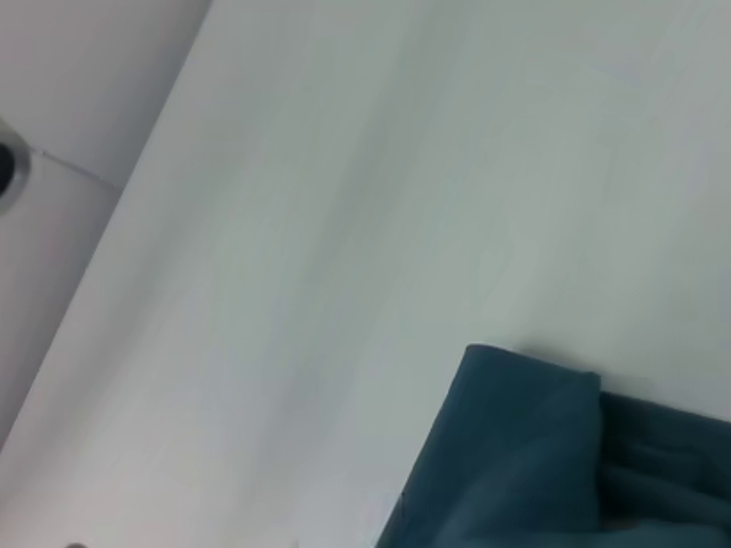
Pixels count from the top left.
What's the depth to the point at (658, 417) in cm? A rough figure will do.
35cm
What's the distance from my viewpoint to the point at (111, 497) in cm? A rough figure will do.
69cm
Camera distance of the point at (285, 331) in cm? A rough figure will do.
59cm
Would you say the point at (63, 486) is behind the point at (168, 73), depth-wise, from the camera's view?
No
I'd like the distance from the camera to the point at (297, 132). I need it in cm. A rough figure will do.
70cm
How far is the point at (527, 16) from where the picture was taken in cm? A rough figure will do.
52cm
